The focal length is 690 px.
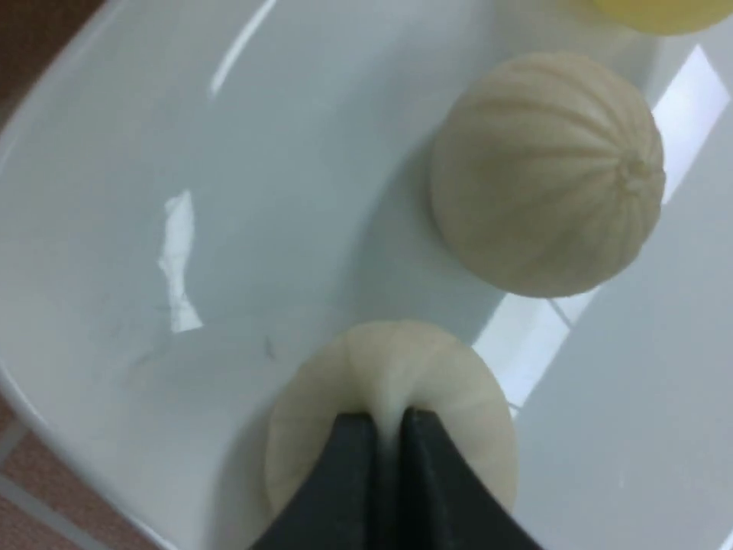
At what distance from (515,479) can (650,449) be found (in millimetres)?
78

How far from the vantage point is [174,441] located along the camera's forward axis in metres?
0.123

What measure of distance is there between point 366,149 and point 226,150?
32 millimetres

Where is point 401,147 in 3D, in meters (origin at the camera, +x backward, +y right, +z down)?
(-0.153, 0.008, -0.028)

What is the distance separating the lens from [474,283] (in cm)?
16.3

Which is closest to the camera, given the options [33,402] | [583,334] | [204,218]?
[33,402]

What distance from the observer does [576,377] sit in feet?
0.585

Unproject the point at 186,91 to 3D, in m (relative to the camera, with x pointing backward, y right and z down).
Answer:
(-0.125, -0.032, -0.033)

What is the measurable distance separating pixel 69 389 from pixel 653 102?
0.162 meters

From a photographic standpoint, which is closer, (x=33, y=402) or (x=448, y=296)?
(x=33, y=402)

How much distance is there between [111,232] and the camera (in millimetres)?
118

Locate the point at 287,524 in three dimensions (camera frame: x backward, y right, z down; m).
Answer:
(-0.079, -0.009, 0.029)

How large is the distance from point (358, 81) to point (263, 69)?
0.87 inches

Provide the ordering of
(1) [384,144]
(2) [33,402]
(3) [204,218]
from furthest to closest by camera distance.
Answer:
(1) [384,144]
(3) [204,218]
(2) [33,402]

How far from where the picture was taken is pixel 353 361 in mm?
120

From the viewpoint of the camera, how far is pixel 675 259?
0.639ft

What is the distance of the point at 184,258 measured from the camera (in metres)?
0.128

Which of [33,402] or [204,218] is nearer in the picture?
[33,402]

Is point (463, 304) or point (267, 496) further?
point (463, 304)

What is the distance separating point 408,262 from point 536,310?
0.128ft

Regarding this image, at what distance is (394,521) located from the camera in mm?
105

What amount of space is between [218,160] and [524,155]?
0.058 m

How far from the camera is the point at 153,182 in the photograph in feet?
0.403
